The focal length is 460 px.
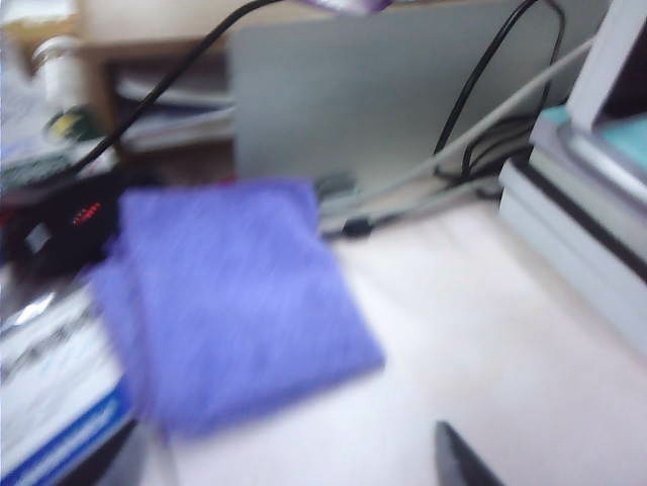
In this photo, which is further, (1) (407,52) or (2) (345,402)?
(1) (407,52)

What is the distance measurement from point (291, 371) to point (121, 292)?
0.117 meters

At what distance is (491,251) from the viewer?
401 millimetres

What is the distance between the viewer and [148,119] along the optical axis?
36.1 cm

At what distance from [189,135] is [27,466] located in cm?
24.8

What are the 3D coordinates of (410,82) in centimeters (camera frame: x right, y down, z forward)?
(6.3, -12.8, 36.6)

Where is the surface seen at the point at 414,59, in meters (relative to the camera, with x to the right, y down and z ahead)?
(0.063, -0.141, 0.352)

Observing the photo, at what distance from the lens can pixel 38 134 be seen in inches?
13.49

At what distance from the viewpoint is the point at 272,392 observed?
0.275 meters

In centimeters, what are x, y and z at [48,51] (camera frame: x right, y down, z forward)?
(-23.5, -16.0, 38.0)

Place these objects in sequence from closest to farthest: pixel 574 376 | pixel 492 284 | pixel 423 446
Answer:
1. pixel 423 446
2. pixel 574 376
3. pixel 492 284

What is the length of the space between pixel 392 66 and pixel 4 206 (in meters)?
0.293

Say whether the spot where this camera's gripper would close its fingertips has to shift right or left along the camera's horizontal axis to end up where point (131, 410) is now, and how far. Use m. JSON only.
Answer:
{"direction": "left", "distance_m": 0.100}

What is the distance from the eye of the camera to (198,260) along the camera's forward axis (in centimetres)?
32.0

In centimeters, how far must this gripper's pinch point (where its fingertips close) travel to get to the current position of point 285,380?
19.1

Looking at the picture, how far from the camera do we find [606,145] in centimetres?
34.6

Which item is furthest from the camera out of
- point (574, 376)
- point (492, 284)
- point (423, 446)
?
point (492, 284)

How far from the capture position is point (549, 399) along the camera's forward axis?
0.306 m

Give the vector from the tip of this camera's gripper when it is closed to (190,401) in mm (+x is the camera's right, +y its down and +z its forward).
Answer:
(-69, 49, 159)

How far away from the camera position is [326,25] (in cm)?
30.6

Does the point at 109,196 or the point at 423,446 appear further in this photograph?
the point at 109,196

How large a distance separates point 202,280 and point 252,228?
5.8 centimetres

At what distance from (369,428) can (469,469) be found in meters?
0.212

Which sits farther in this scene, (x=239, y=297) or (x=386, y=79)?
(x=386, y=79)

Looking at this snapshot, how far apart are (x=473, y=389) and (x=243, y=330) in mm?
157

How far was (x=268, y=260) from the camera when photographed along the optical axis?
33.5cm

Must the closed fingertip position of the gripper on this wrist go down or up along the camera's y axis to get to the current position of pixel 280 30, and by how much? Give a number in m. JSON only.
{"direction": "up", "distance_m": 0.174}
